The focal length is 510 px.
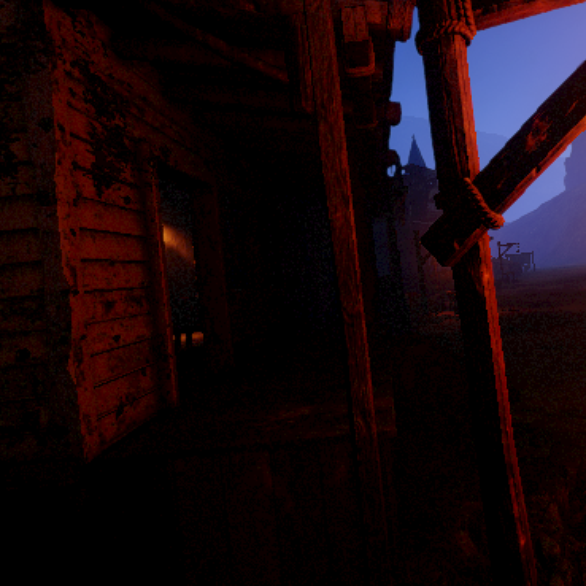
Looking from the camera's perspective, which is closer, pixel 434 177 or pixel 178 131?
pixel 178 131

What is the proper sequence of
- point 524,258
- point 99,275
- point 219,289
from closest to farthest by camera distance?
point 99,275 < point 219,289 < point 524,258

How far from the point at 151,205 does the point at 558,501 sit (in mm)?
3898

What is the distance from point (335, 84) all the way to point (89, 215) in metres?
1.98

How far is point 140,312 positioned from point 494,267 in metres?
47.1

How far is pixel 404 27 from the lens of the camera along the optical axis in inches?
118

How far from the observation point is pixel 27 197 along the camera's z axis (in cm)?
352

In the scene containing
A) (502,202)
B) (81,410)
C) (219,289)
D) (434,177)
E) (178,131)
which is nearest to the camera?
(502,202)

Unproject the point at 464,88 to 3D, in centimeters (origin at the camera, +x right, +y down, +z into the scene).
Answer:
(65, -78, 179)

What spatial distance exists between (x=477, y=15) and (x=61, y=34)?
2.99 meters

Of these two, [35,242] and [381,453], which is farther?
[35,242]

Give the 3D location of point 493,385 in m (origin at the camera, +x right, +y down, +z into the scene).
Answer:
(0.75, 0.34, 1.82)

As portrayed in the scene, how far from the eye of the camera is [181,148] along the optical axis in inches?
222

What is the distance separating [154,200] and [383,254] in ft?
102

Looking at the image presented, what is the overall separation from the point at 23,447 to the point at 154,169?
2.34 meters

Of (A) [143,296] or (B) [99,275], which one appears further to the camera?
(A) [143,296]

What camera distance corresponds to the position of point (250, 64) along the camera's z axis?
3076mm

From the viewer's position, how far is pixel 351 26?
2.98 metres

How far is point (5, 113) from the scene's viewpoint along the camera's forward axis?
138 inches

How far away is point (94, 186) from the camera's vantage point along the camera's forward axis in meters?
3.89

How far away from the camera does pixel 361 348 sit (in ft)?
9.89

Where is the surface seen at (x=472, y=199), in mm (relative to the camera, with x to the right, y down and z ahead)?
(625, -327, 1663)

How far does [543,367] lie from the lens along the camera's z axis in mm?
8457
